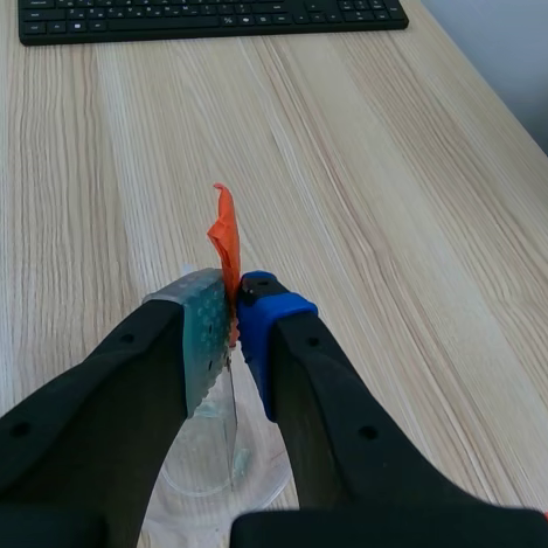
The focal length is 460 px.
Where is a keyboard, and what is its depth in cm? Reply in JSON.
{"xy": [49, 22], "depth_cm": 43.8}
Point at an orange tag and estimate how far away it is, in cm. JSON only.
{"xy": [222, 234], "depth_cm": 11.9}
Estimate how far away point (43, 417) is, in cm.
6.6
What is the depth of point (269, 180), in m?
0.385
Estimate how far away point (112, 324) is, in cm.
30.3
